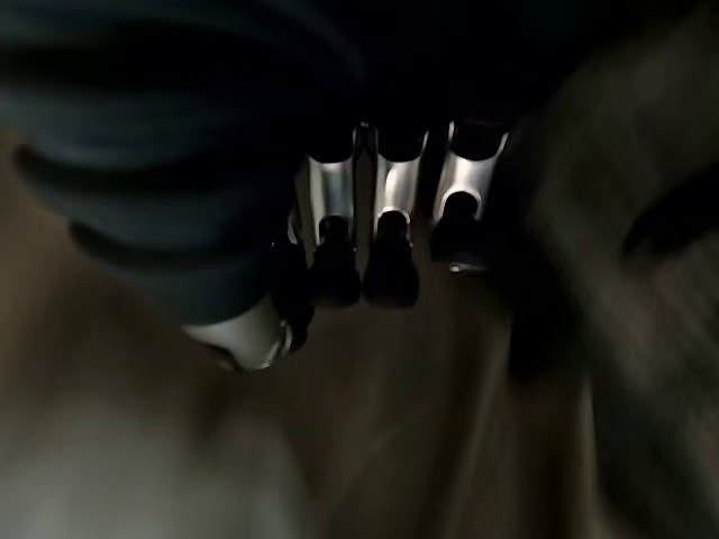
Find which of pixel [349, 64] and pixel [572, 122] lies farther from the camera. Pixel [572, 122].
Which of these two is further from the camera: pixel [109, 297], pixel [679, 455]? Pixel [109, 297].
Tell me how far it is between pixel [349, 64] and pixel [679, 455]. 12.1 cm.
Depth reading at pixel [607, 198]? 9.9 cm.
